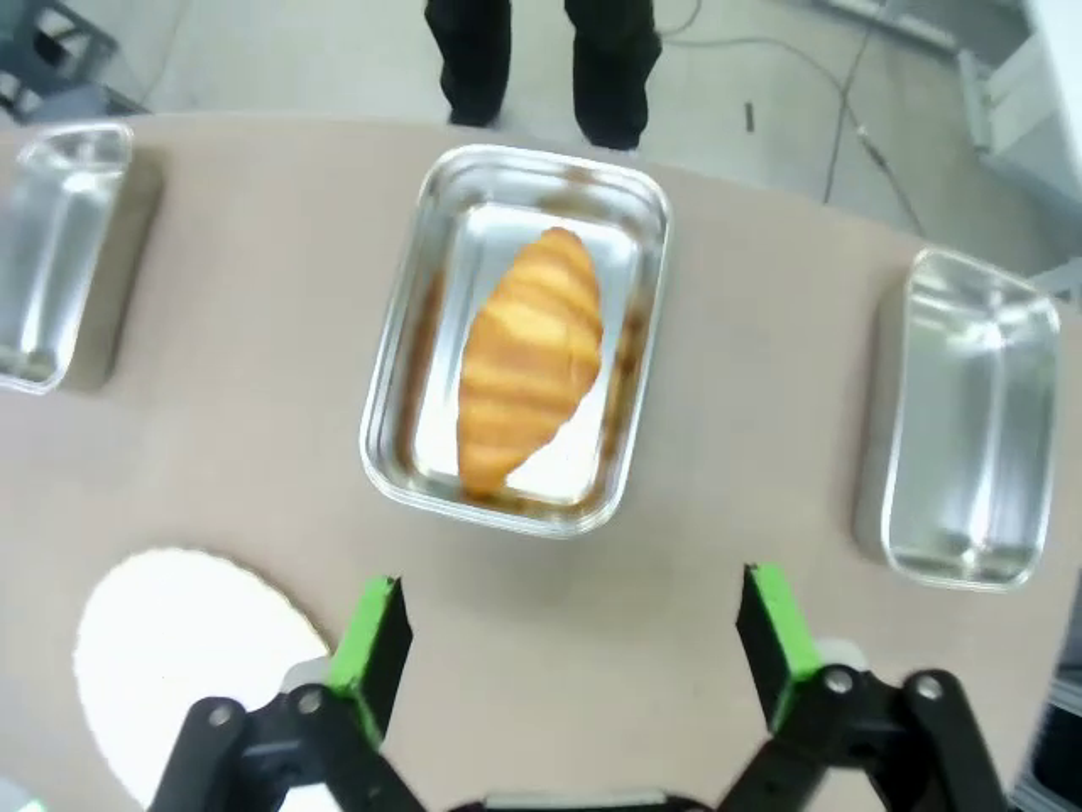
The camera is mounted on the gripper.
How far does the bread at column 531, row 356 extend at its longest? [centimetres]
12.6
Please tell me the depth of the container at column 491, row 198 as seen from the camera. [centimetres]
33.1
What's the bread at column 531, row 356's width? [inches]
2.6
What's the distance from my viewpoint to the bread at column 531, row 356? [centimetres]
29.1
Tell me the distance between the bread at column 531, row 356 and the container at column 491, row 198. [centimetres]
10.6
